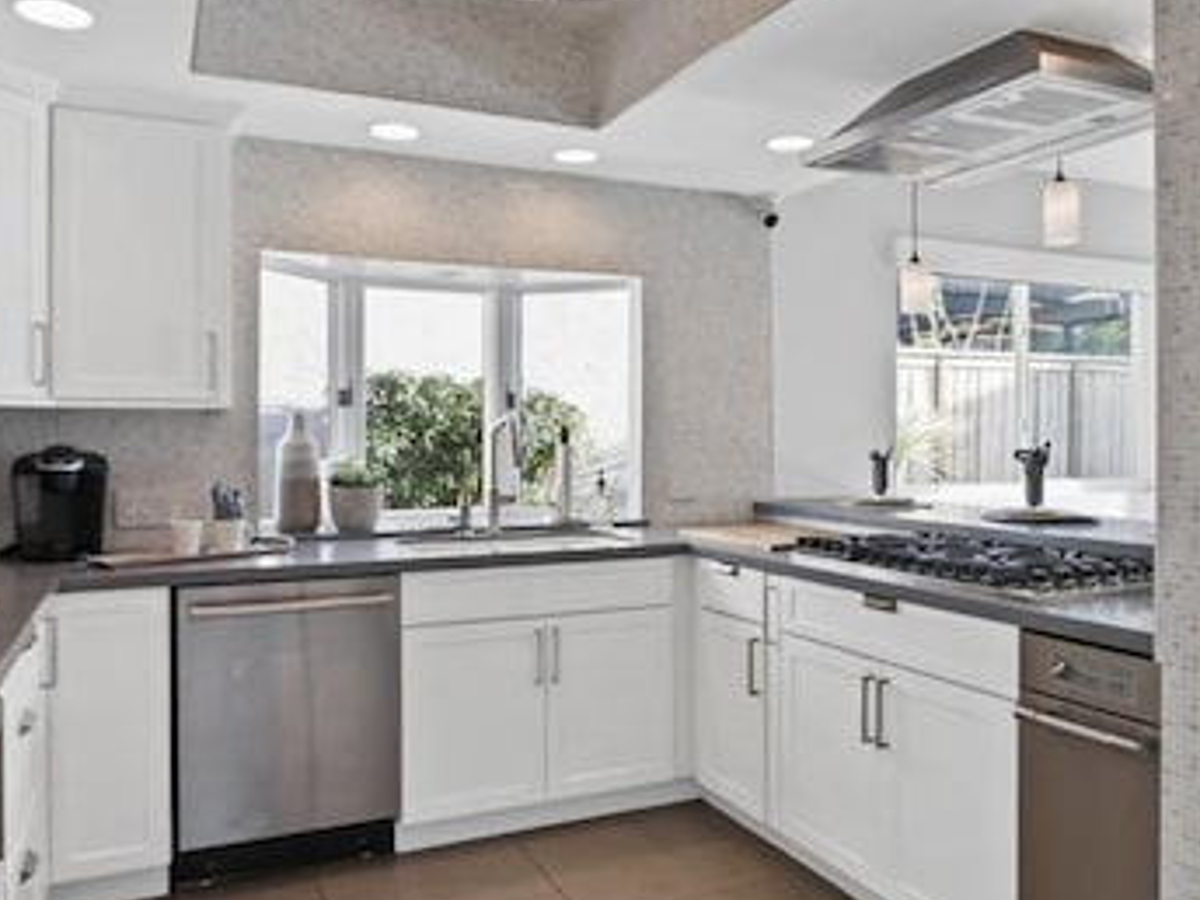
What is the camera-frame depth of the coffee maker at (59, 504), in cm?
312.3
